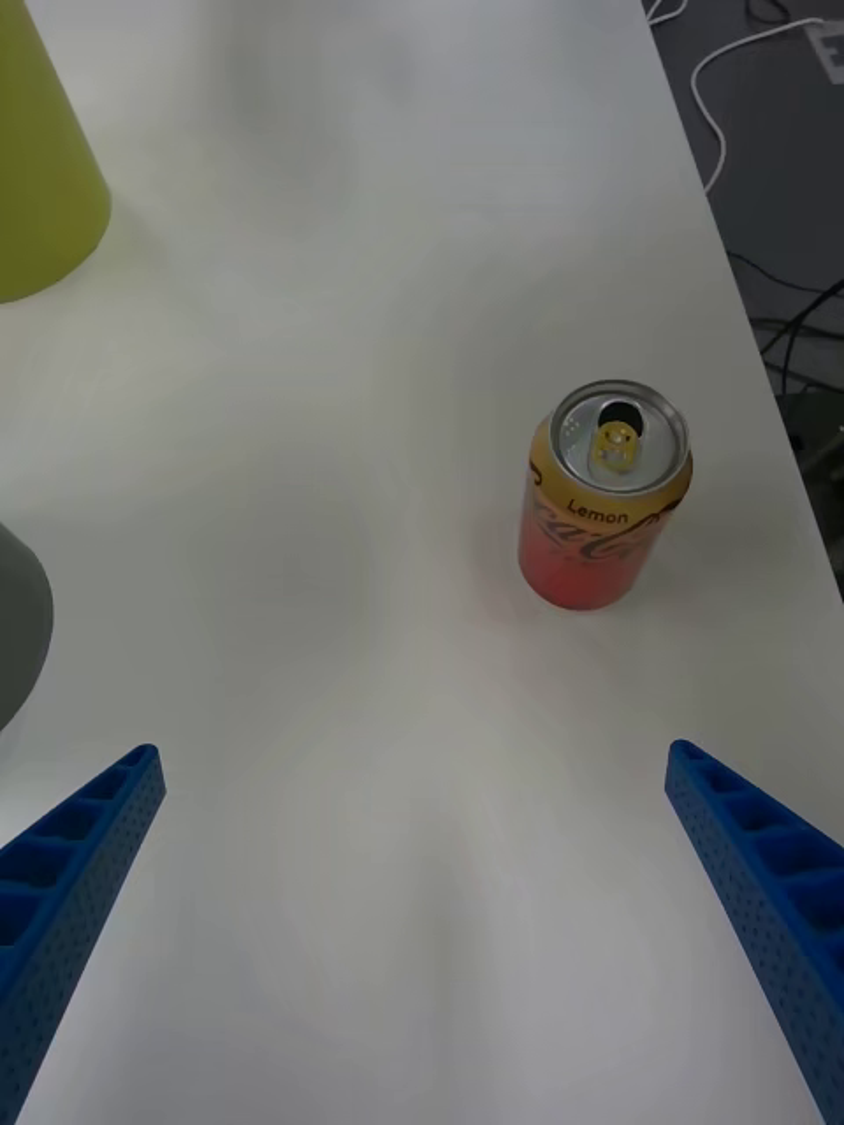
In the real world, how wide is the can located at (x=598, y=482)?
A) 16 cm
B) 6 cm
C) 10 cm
B

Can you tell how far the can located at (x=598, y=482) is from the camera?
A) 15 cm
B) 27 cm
B

